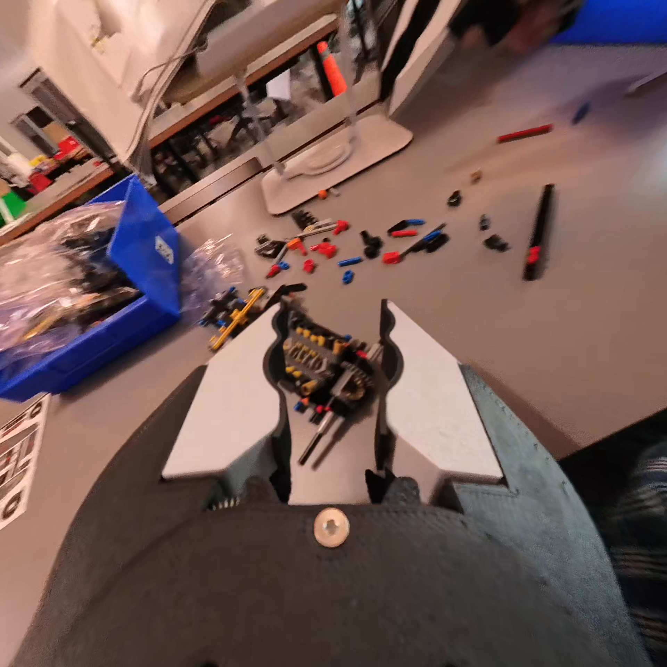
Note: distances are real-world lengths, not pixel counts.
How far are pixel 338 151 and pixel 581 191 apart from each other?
1.049 feet

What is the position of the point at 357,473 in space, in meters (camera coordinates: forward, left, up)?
(0.172, -0.015, -0.086)

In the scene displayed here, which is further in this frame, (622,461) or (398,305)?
(398,305)

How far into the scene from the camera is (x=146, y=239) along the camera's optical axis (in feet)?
1.187

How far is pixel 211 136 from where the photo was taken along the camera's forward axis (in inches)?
164.87

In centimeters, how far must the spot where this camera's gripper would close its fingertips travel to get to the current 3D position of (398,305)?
9.9

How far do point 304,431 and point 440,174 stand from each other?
12.12 inches

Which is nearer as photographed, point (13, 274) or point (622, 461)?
point (622, 461)

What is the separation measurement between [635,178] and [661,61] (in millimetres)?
194

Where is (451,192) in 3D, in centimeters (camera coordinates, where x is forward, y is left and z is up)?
(28.8, -12.2, 14.5)

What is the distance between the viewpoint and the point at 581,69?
32.6cm

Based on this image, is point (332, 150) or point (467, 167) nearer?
point (467, 167)

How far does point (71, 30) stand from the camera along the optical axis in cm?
29.2

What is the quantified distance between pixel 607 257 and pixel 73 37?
21.18 inches

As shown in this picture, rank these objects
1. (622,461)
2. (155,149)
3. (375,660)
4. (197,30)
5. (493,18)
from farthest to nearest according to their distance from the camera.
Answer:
(155,149), (197,30), (493,18), (622,461), (375,660)

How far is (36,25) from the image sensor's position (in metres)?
0.297

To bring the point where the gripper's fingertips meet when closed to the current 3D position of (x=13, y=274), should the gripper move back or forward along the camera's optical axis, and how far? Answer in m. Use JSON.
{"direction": "forward", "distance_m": 0.135}

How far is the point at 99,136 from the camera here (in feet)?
3.986

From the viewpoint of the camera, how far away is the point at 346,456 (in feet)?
0.592

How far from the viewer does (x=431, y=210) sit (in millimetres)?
286

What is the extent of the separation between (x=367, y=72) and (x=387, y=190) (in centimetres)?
417.8

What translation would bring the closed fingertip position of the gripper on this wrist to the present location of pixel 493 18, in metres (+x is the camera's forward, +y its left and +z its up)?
(0.042, -0.110, 0.202)

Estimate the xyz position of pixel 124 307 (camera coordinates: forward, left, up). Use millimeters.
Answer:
(300, 224, 27)

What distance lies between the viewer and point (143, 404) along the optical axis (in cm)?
28.2

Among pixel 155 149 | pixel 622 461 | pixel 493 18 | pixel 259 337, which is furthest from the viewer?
pixel 155 149

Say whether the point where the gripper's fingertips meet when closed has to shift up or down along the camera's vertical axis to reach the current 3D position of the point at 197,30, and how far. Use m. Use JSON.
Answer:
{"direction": "up", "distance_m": 0.269}

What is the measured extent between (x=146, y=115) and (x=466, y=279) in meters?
0.366
